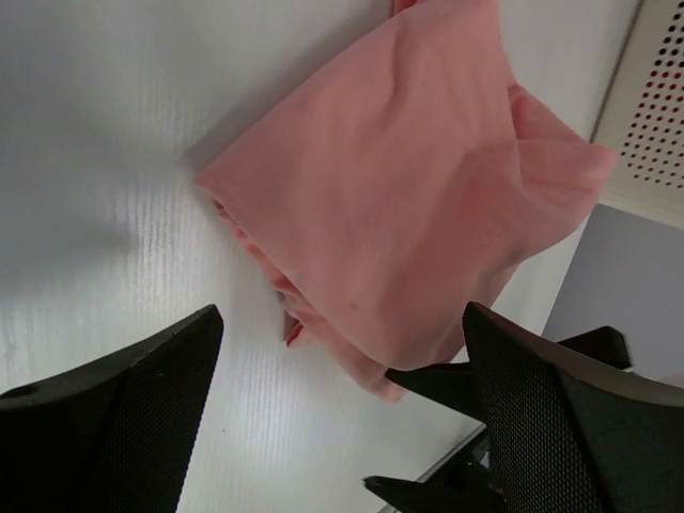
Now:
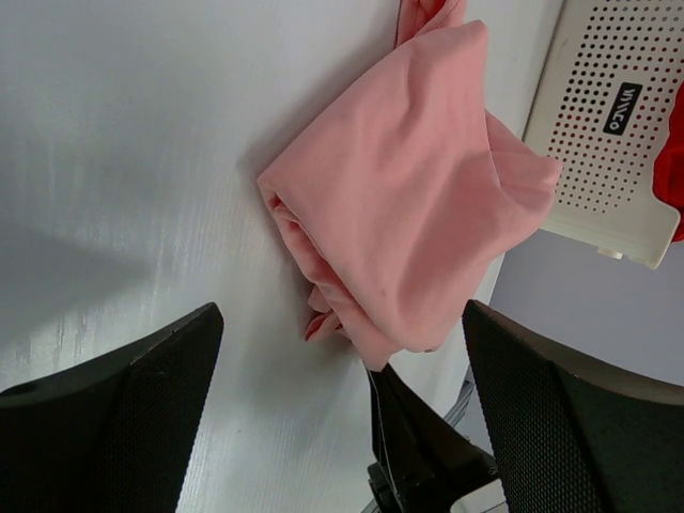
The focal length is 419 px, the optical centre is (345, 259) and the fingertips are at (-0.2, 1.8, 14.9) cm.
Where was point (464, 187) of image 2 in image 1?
[472, 185]
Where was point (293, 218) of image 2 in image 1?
[236, 224]
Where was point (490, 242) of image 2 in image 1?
[500, 247]
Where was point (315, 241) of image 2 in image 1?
[264, 249]
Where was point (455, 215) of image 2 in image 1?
[460, 215]
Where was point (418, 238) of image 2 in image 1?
[407, 243]
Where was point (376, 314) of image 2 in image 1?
[345, 330]
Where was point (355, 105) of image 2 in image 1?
[317, 92]
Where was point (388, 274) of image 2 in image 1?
[361, 285]
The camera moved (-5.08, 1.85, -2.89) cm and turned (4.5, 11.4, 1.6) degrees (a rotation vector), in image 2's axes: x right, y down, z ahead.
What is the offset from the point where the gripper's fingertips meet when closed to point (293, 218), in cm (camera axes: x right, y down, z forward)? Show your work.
In image 1: (236, 224)
Lens distortion: small
With the camera's turn undone = (236, 224) rotated by (-4.5, -11.4, -1.6) degrees = (141, 260)
Disparity in x = 141 - 293 = -152 px
Pixels from centre = 141 - 345 = -204 px
Depth = (focal length · move right - pixels from centre · move ahead) / disparity = (419 · (-5.08) - (-204) · (-2.89)) / (-152) = (-2128.52 - 589.56) / (-152) = -2718.08 / (-152) = 17.9 cm
Right of the camera = (x - centre x) · depth / focal length = (293 - 345) · 17.9 / 419 = -2.2 cm
Down from the camera = (y - centre y) · depth / focal length = (218 - 259) · 17.9 / 419 = -1.8 cm
From the fingertips = (right, down, depth) - fingertips = (-2.2, -1.8, 17.9) - (-0.2, 1.8, 14.9) = (-2.0, -3.6, 3.0) cm
Between the fingers? no
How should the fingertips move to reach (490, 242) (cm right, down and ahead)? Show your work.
In image 1: (500, 247)
Lens distortion: small
With the camera's turn undone = (500, 247) rotated by (-4.5, -11.4, -1.6) degrees = (411, 277)
Disparity in x = 411 - 490 = -79 px
Pixels from centre = 411 - 345 = 66 px
Depth = (focal length · move right - pixels from centre · move ahead) / disparity = (419 · (-5.08) - 66 · (-2.89)) / (-79) = (-2128.52 - (-190.74)) / (-79) = -1937.78 / (-79) = 24.5 cm
Right of the camera = (x - centre x) · depth / focal length = (490 - 345) · 24.5 / 419 = 8.5 cm
Down from the camera = (y - centre y) · depth / focal length = (242 - 259) · 24.5 / 419 = -1.0 cm
From the fingertips = (right, down, depth) - fingertips = (8.5, -1.0, 24.5) - (-0.2, 1.8, 14.9) = (8.7, -2.8, 9.6) cm
Between the fingers? no
